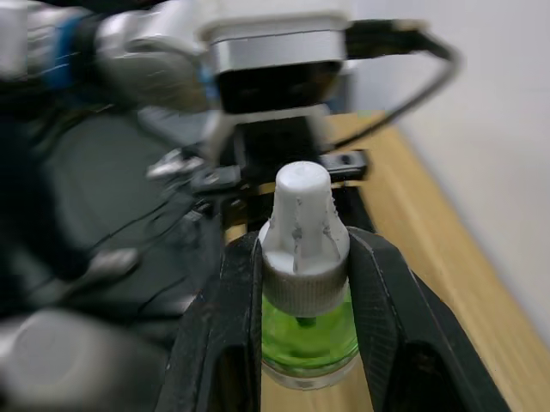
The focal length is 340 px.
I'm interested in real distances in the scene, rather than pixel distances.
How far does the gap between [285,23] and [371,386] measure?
4.08 inches

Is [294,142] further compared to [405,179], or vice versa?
[405,179]

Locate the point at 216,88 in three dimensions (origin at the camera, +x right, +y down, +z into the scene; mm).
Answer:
(-20, -41, 115)

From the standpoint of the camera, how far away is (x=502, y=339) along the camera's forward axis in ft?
0.989

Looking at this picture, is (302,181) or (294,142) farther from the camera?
(294,142)

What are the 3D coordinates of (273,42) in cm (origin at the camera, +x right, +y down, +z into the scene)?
(-0.1, -5.1, 10.4)

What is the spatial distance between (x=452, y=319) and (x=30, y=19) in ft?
0.996

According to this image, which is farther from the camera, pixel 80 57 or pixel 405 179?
pixel 405 179

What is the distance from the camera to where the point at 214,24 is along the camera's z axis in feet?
0.342

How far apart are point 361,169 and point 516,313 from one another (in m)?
0.275

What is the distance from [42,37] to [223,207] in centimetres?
19.4

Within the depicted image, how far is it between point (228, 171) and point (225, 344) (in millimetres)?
110

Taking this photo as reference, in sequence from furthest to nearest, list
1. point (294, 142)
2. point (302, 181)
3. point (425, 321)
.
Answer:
1. point (294, 142)
2. point (302, 181)
3. point (425, 321)

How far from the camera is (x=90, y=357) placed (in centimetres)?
32.2

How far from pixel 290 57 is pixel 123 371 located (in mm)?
357

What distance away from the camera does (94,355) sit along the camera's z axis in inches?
12.83

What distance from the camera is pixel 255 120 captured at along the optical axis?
0.149 meters

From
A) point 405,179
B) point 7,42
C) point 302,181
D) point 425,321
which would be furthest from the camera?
point 405,179

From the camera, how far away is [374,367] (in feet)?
0.238

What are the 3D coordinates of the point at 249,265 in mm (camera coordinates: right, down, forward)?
(-6, 14, 77)

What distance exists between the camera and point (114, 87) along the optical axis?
0.239m

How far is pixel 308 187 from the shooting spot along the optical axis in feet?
0.261

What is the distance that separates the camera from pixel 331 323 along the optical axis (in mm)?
102
